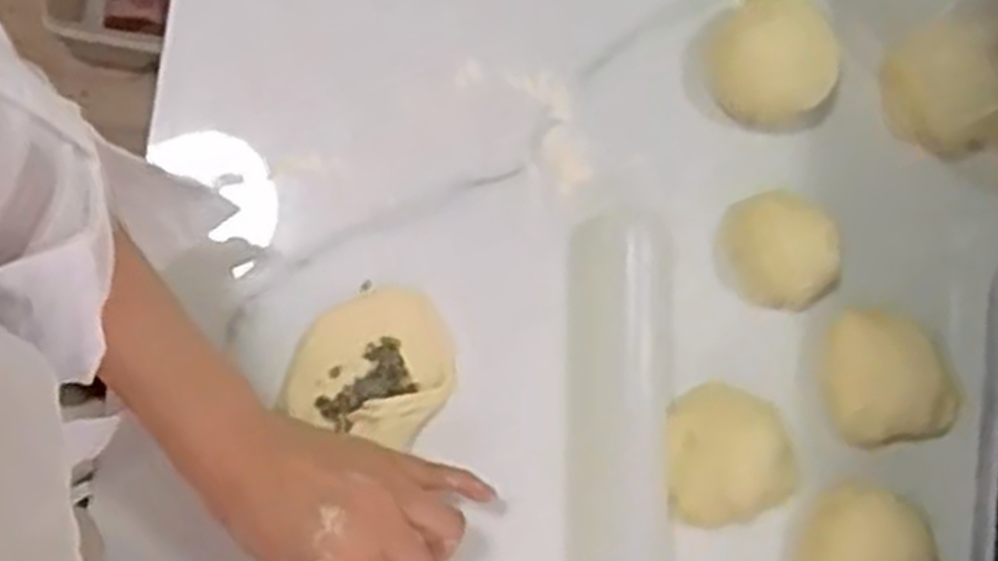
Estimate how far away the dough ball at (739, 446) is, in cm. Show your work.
Edges: (717, 381), (717, 527)
True size ~ 7.2 cm
Apparent size = 527 - 381 = 146 px
Focal length ~ 1140 px
Distance from the camera = focal length * true size / apparent size = 1140 * 7.2 / 146 = 56.2 cm
